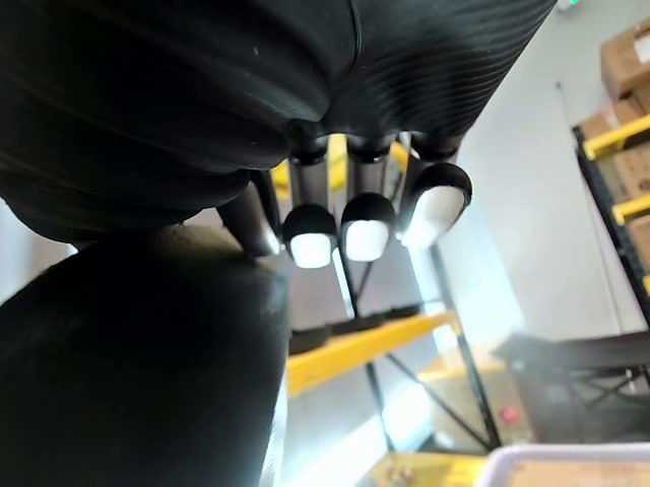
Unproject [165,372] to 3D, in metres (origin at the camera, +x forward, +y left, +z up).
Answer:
(0.066, 0.033, -0.026)

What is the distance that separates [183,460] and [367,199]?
0.306ft

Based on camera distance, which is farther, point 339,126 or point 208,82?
point 339,126

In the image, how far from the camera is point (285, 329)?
0.11 meters

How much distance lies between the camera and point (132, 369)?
0.06 m

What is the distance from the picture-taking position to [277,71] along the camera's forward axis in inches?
2.27

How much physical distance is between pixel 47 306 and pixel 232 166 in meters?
0.05

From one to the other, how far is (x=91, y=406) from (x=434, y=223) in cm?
10.3

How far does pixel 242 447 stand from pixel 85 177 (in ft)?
0.21

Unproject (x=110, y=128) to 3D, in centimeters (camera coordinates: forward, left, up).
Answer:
(5.2, 3.5, 2.1)

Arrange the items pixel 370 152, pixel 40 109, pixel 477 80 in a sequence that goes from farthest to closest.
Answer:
1. pixel 370 152
2. pixel 477 80
3. pixel 40 109

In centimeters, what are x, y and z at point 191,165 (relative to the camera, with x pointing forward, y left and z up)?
(6.6, 2.7, 1.9)

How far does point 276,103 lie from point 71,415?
7.2cm

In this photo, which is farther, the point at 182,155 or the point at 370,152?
the point at 370,152

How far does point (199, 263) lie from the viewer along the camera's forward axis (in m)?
0.10

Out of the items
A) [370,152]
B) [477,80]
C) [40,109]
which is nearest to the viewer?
[40,109]

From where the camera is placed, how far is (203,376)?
7.0 cm

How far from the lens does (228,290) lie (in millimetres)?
93

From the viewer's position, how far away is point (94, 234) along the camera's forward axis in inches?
3.00

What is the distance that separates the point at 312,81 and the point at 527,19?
0.149 feet

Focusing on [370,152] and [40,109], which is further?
[370,152]

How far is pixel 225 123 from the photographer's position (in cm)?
6.1

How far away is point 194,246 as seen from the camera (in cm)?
9.9
